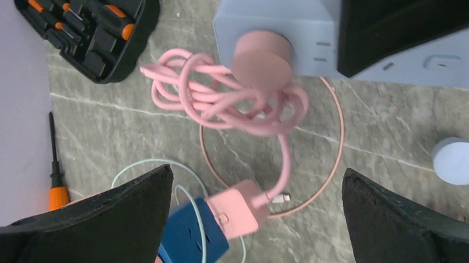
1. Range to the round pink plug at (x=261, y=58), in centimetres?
I'd estimate 15.8 centimetres.
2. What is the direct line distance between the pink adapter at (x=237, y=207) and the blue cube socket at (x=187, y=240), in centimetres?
Looks like 5.0 centimetres.
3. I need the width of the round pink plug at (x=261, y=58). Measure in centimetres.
That'd be about 3.4 centimetres.
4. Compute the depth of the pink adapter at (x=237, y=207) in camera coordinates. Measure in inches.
10.2 inches.
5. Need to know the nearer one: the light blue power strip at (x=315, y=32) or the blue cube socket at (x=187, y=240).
The closer one is the light blue power strip.
